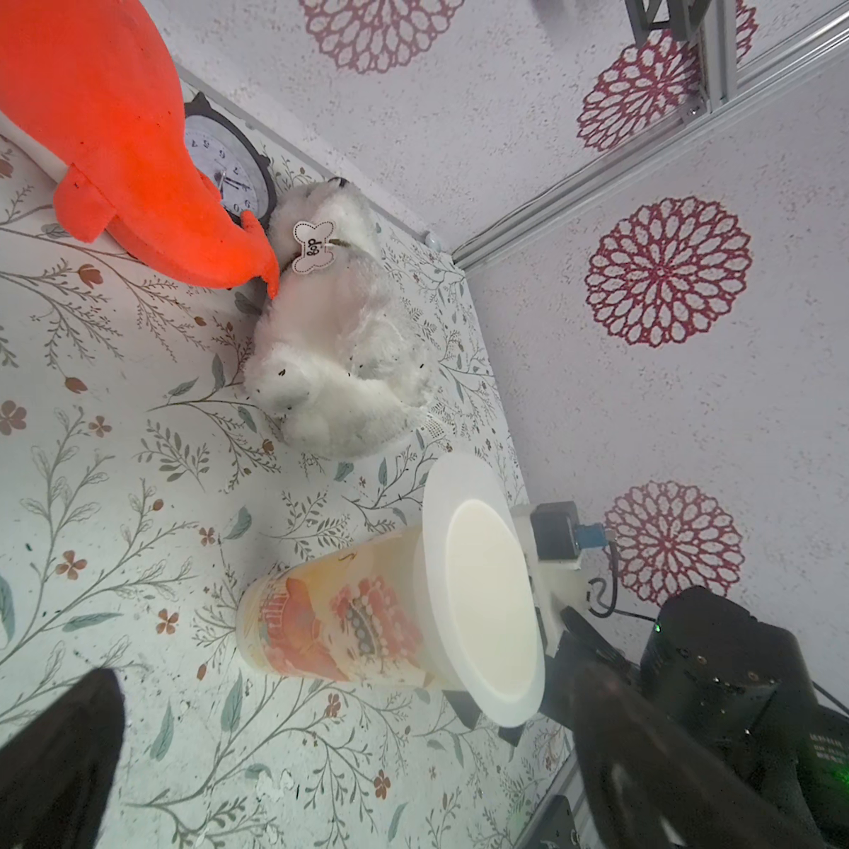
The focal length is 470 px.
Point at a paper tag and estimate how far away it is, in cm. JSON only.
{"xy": [315, 257], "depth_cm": 36.4}
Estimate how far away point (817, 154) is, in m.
0.603
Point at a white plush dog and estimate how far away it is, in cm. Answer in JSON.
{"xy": [357, 405], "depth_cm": 35.6}
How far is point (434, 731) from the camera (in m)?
0.416
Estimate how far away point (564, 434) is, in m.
0.796
